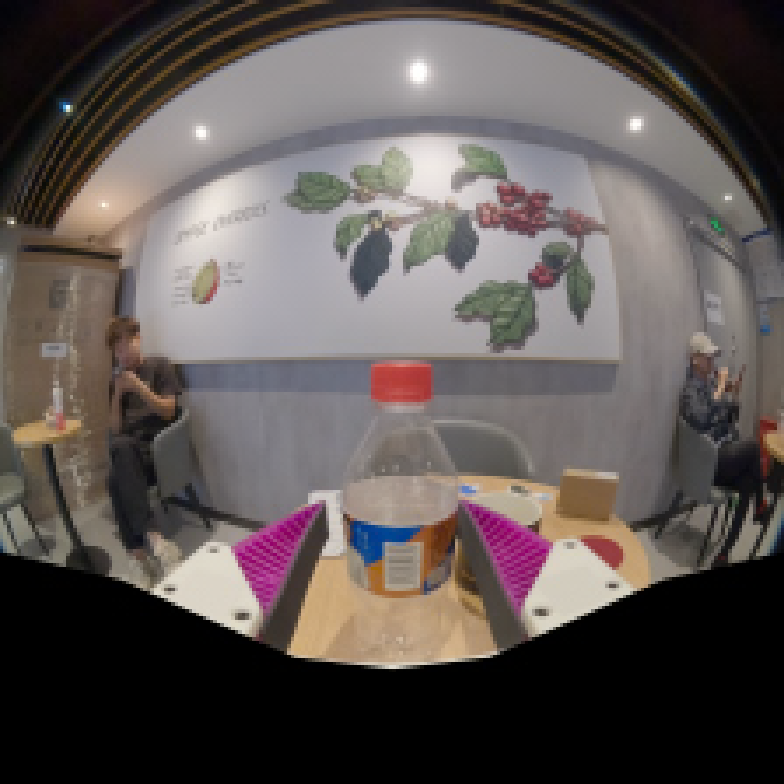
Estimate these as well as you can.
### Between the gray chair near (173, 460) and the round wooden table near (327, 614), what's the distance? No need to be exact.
1448 millimetres

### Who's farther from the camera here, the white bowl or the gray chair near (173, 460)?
The gray chair

